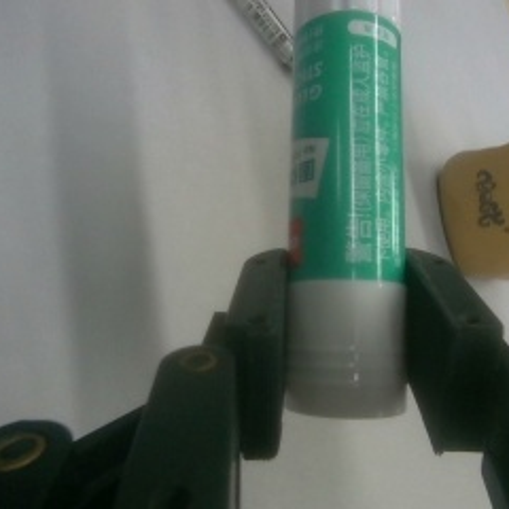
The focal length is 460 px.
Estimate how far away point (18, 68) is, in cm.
14.2
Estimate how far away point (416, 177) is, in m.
0.273
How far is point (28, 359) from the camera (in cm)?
12.3
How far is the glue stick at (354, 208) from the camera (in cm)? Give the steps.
Real size ≈ 2.0 cm
Edges: (291, 208), (401, 208)
Size in pixels = 401 - 291 = 110 px
Depth = focal length × real size / size in pixels = 460 × 2.0 / 110 = 8.4 cm
